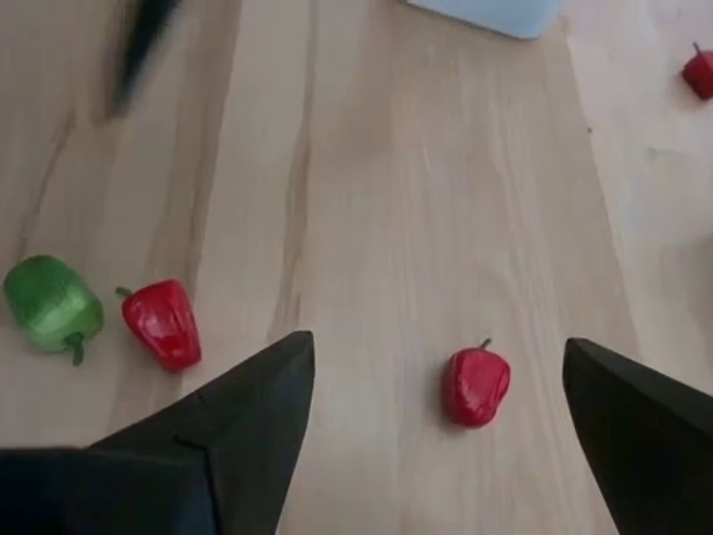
Laying a cloth over one half of the frame, right or left, which half leaves the red pepper seen at [156, 309] covered?
Left
Dragging the green pepper seen at [55, 305] to the right in the image: away from the centre or toward the centre?
Toward the centre
